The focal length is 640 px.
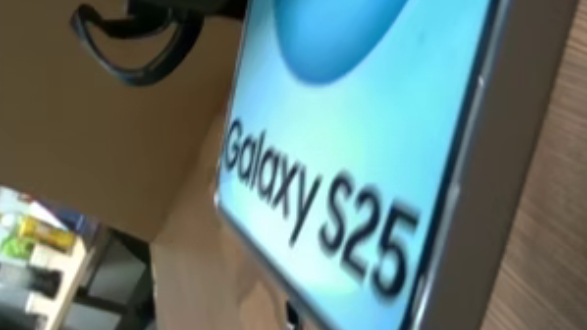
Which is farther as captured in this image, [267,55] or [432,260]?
[267,55]

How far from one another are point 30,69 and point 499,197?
0.76 m

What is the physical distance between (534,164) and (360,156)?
0.759 feet

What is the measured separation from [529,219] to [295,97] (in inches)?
8.17

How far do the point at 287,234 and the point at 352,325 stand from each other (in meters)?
0.02

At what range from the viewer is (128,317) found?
2367 millimetres

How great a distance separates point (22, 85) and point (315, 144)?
73.8 cm

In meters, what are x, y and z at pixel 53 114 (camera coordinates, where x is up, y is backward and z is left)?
(0.058, -0.755, 0.282)

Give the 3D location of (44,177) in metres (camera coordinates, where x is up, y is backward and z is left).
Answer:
(-0.017, -0.782, 0.306)

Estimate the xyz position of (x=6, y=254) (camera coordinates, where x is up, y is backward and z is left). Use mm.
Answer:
(-343, -2406, 1096)

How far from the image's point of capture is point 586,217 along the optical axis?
0.24 m

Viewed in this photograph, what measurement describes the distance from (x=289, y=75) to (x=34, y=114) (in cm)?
73.1

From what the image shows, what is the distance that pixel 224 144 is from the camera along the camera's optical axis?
0.11 metres

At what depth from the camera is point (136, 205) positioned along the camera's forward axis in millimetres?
811

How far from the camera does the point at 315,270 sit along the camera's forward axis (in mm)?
71

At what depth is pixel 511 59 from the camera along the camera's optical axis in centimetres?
5.0

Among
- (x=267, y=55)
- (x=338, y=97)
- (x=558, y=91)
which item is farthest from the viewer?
(x=558, y=91)

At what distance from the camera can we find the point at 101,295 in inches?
96.67

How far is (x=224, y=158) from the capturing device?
0.11m

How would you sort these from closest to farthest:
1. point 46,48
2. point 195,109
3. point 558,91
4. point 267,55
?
point 267,55 < point 558,91 < point 46,48 < point 195,109

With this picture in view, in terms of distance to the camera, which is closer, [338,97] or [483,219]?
[483,219]

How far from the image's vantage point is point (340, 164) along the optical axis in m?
0.07

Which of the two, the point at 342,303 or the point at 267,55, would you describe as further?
the point at 267,55
